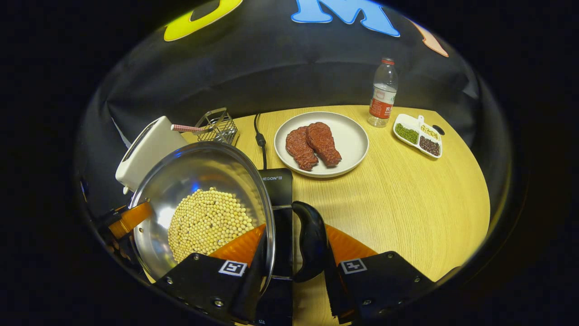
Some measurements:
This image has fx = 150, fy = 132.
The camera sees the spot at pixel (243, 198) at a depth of 0.181 metres.
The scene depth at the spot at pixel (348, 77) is 0.346 metres.
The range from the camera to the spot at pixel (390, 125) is 0.340 metres.
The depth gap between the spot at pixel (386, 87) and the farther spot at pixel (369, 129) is 0.106 metres.
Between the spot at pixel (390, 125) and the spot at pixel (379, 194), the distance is 0.260 metres.
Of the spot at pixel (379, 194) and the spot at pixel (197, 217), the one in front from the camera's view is the spot at pixel (197, 217).
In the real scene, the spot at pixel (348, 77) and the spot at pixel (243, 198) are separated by 0.472 metres, point to point.
